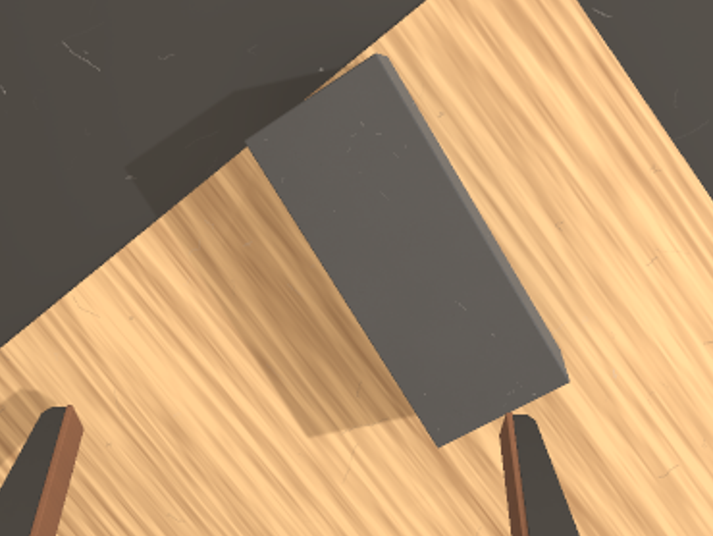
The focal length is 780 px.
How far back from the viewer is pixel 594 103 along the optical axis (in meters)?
0.201

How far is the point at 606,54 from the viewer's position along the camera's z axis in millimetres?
198

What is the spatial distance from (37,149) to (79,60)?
29 millimetres

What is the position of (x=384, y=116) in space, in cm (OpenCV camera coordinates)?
(0.6, -3.5, 18.4)

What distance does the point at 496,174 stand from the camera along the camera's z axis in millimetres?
209

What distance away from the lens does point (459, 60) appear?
0.204m

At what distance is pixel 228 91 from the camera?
0.216m

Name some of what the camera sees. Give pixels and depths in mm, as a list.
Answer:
- block (409, 251): 191 mm

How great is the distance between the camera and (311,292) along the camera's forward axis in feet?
0.735

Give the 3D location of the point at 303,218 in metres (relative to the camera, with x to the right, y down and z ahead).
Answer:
(-0.013, -0.012, 0.193)

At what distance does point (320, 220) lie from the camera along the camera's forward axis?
0.192m

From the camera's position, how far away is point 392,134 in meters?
0.185

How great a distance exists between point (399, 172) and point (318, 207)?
0.022 meters
